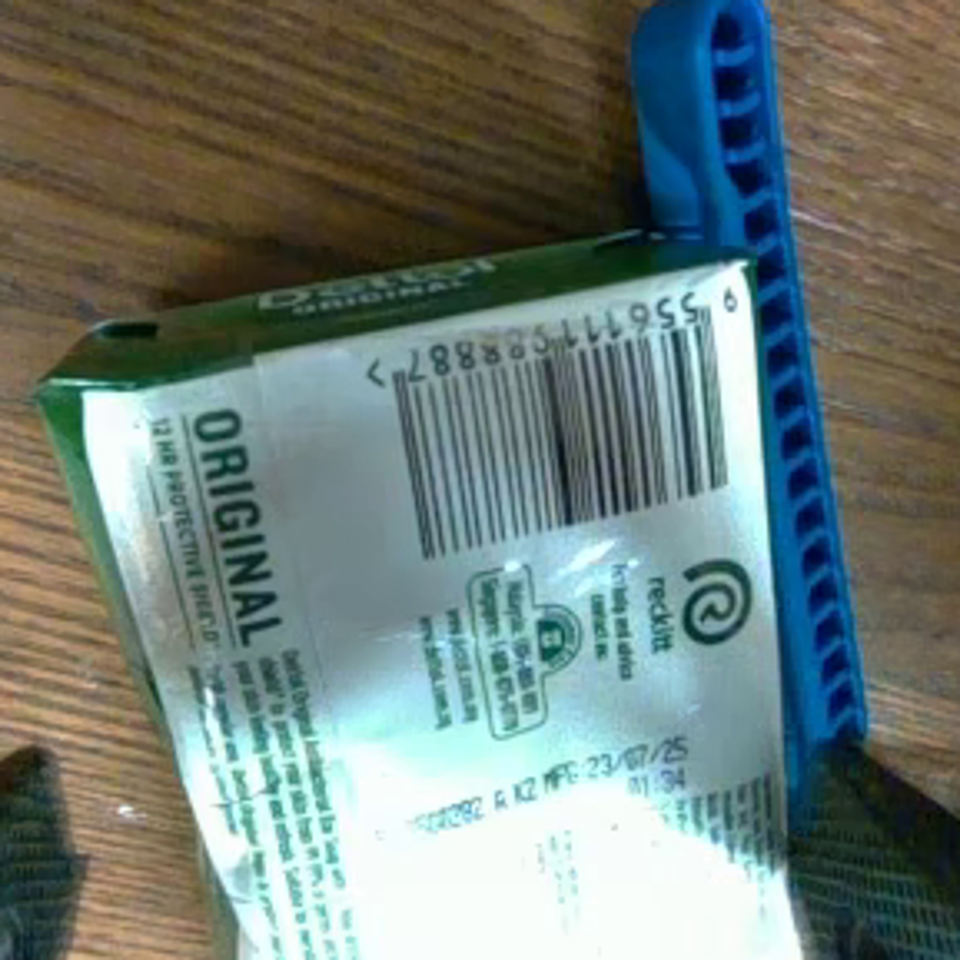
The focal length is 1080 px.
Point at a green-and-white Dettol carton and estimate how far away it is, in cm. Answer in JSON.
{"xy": [413, 466], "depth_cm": 7.6}
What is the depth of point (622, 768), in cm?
8.6
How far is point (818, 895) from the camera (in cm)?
8.9
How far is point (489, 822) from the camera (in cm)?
8.5
